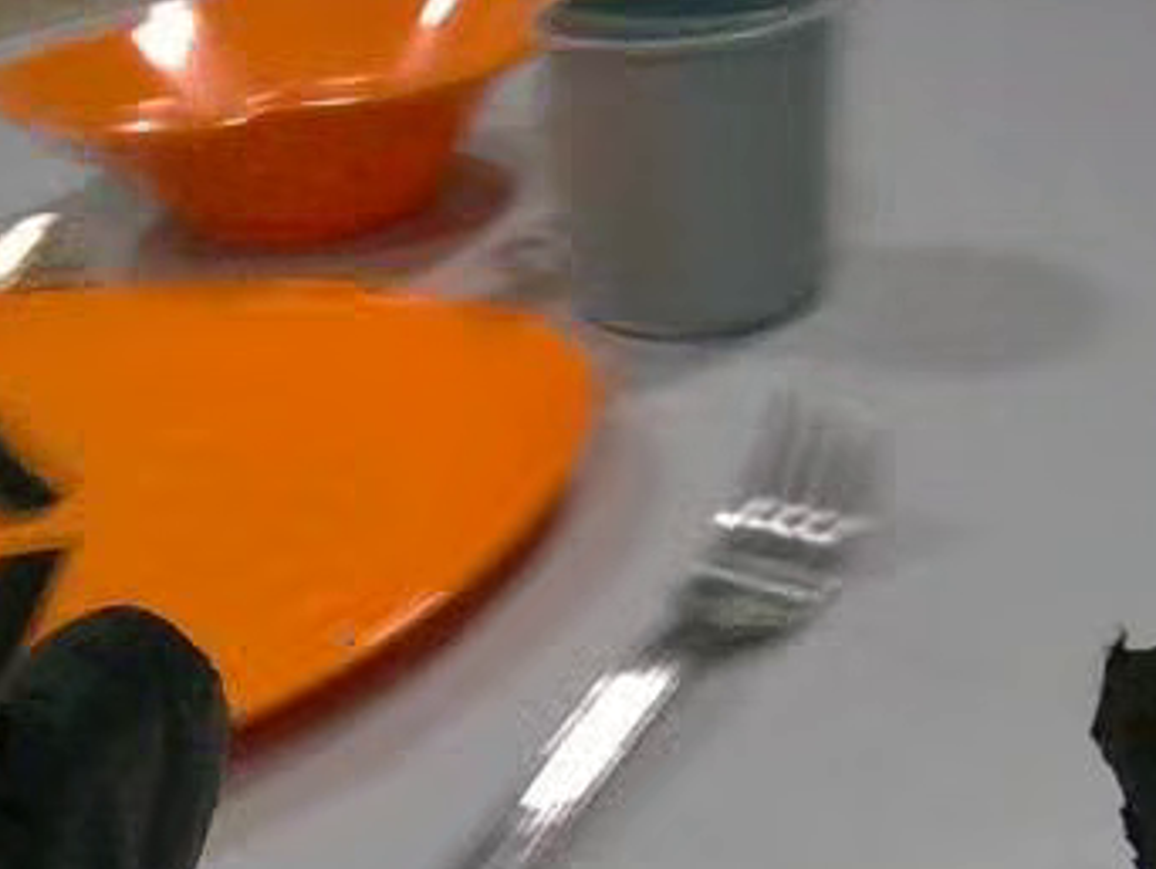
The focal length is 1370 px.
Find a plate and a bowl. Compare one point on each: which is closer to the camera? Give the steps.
Plate: at (282, 464), depth ~ 31.4 cm
Bowl: at (289, 109), depth ~ 39.6 cm
Compare the depths: 31.4 < 39.6
Closer: plate
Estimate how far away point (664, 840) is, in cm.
21.7
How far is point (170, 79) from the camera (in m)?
0.494
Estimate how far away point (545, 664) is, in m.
0.254
